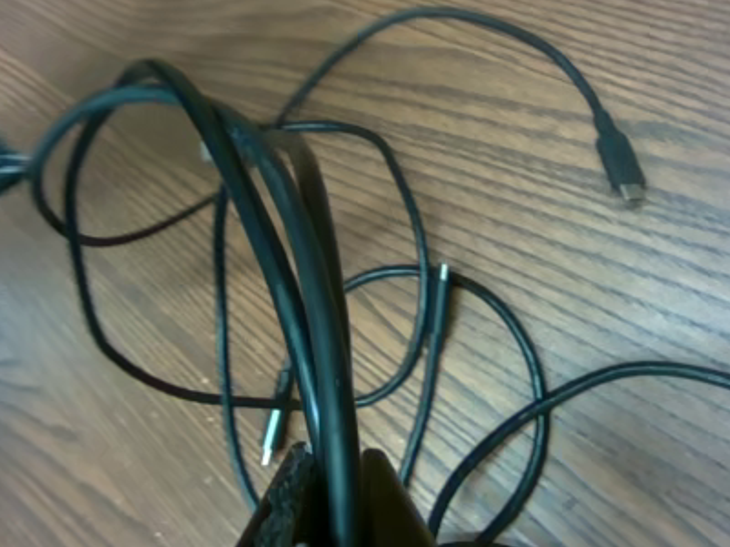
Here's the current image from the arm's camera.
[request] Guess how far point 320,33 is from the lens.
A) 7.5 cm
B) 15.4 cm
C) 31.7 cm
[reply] C
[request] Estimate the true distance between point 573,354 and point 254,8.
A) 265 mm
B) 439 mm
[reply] A
